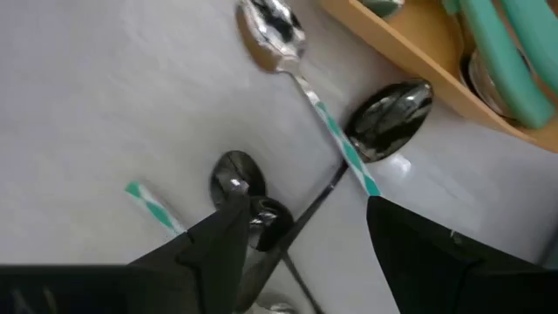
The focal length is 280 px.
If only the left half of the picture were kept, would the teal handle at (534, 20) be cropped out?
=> Yes.
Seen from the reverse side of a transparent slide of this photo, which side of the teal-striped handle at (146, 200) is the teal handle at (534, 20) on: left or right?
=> Left.
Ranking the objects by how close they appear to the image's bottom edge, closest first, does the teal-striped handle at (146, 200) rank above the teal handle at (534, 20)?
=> Yes.
